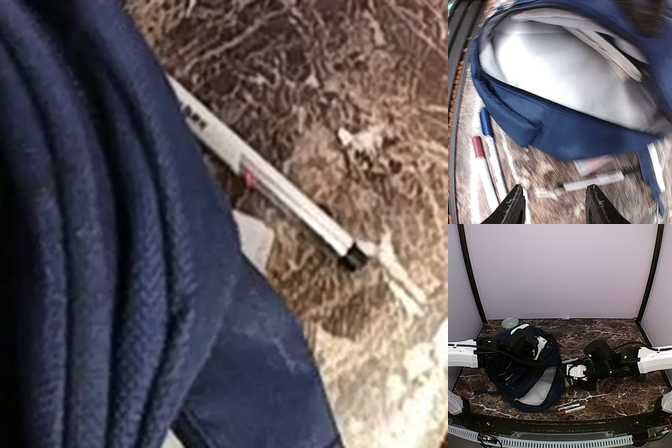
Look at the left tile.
What's the straight distance from the thin white pen at pixel (268,181) over to the surface at (367,215)?
around 0.041 meters
Is it more than 0.66 meters from the camera to the thin white pen at pixel (268,181)?
no
Could you figure out which of the surface at (355,99) and the surface at (97,412) is farther away?
the surface at (355,99)
What's the range from the camera to the surface at (415,193)?
around 0.298 meters
Depth of the surface at (239,143) from the viewer?
around 0.281 meters
Need depth of the surface at (367,215) from the camera.
around 0.293 meters
how far away is the surface at (401,158) from the camera in this shot
around 0.300 meters
How far is the surface at (239,143) to the surface at (415,193)?
around 0.073 meters
